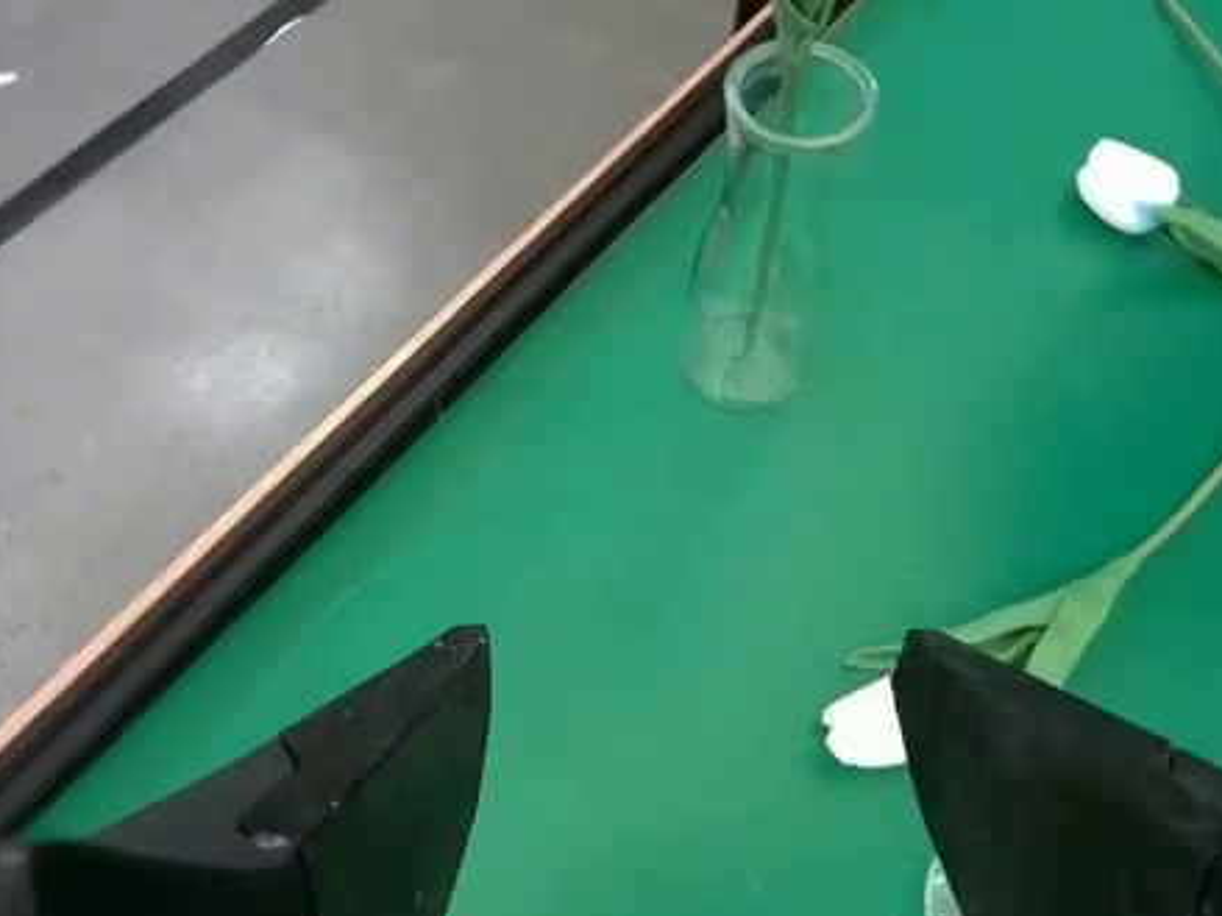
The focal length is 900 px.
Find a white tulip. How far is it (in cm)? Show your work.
Location: (1128, 185)
Opposite edges: (1087, 162), (1160, 208)
Span in the image = √((1160 − 1087)² + (208 − 162)²) = 86 px
Physical span ≈ 4.0 cm
Distance = focal length × physical span / span in the image = 900 × 4.0 / 86 = 41.9 cm
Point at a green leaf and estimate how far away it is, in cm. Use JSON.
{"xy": [1203, 235], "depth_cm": 41.4}
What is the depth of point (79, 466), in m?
1.35
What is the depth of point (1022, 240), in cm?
43.6
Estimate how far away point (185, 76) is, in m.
1.68
